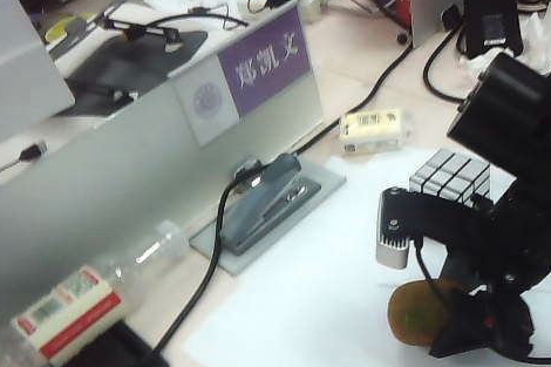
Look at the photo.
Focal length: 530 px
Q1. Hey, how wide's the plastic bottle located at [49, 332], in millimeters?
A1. 61 millimeters

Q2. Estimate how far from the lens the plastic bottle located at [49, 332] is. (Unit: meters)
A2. 0.489 meters

